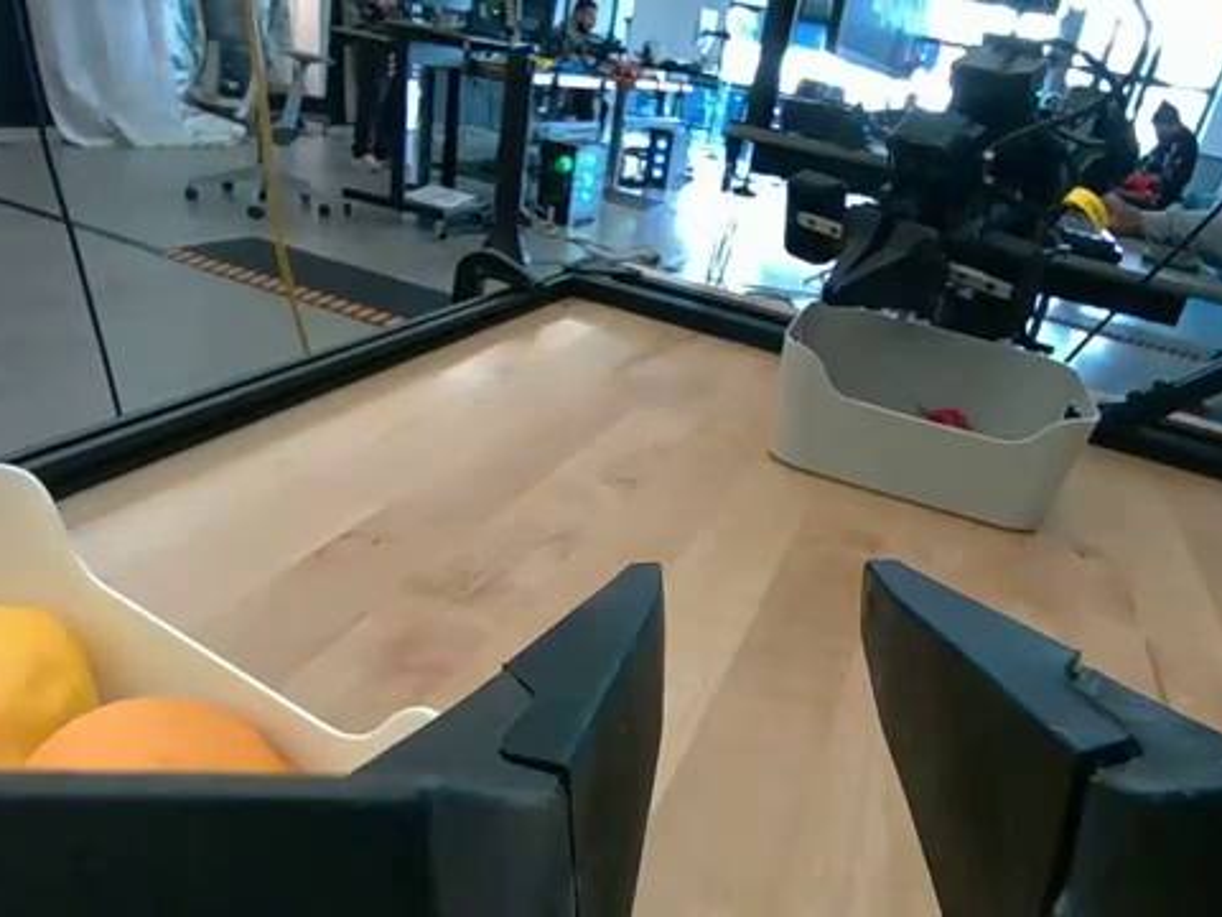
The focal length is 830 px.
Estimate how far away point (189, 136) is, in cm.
491.2
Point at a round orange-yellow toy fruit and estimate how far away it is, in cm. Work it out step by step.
Pixel: (148, 734)
Edges: (55, 734), (263, 736)
Apparent size = √((263 − 55)² + (736 − 734)²) = 208 px
Real size ≈ 4.7 cm
Distance = focal length × real size ÷ apparent size = 830 × 4.7 ÷ 208 = 18.8 cm
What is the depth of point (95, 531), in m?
0.346
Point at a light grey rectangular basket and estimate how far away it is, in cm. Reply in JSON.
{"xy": [871, 368], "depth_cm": 60.7}
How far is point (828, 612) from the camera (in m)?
0.394
